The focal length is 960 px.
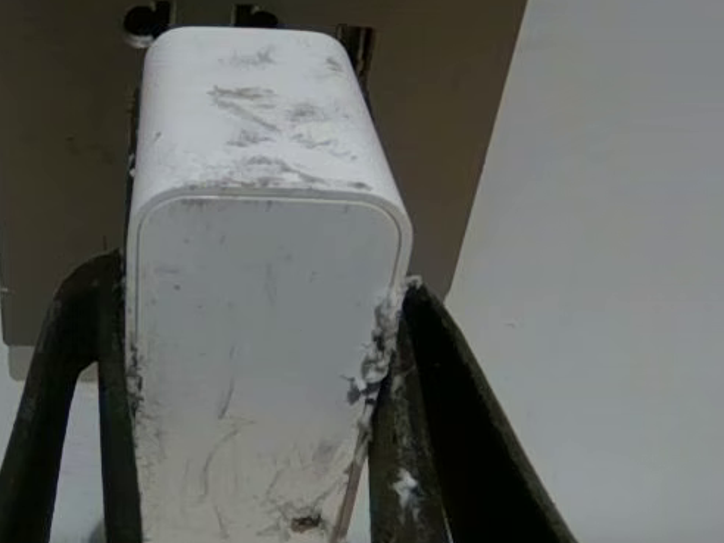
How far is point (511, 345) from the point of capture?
219mm

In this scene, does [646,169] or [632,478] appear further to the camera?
[632,478]

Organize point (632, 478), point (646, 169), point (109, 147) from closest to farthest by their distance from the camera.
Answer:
point (109, 147) < point (646, 169) < point (632, 478)

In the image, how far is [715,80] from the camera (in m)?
0.197

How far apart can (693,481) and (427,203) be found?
0.116 metres

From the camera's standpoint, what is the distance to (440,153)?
7.03 inches

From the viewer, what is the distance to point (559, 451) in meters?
0.237

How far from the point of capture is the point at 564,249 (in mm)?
209

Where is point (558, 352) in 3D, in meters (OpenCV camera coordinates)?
(0.042, 0.018, 0.222)

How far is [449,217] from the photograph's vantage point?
0.612 feet

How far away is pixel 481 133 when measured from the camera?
17.9cm

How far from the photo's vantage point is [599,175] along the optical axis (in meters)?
0.202

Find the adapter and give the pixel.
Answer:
[261, 287]

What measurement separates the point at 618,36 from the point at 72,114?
0.100 metres

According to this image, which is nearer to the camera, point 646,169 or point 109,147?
point 109,147

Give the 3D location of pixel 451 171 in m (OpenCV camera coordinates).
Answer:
(0.015, -0.018, 0.181)

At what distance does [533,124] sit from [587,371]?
0.063 meters
